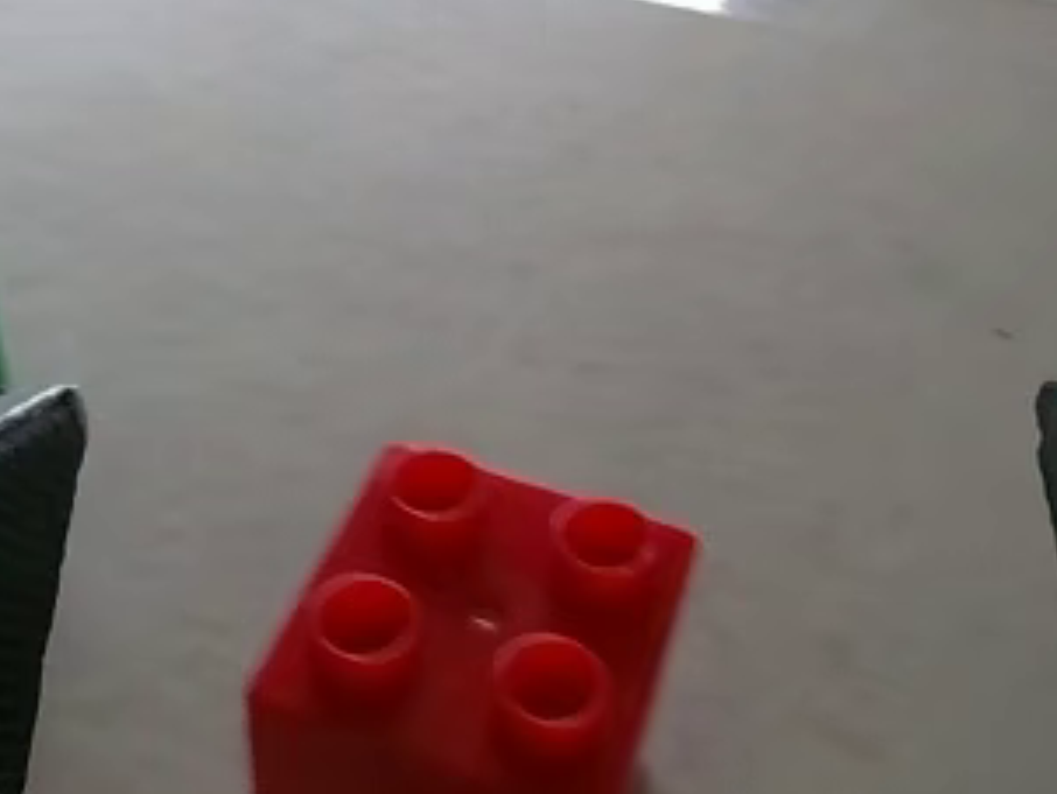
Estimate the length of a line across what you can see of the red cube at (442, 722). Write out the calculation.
Real size ≈ 3.0 cm
Opposite edges: (256, 673), (632, 772)
Size in the image = √((632 − 256)² + (772 − 673)²) = 389 px
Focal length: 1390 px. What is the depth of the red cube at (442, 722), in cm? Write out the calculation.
Distance = focal length × real size / size in the image = 1390 × 3.0 / 389 = 10.7 cm
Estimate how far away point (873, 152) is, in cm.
22.7
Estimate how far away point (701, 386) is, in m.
0.182
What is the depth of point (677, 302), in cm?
19.5
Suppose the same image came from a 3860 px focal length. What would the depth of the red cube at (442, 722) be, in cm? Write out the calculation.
Distance = focal length × real size / size in the image = 3860 × 3.0 / 389 = 29.8 cm
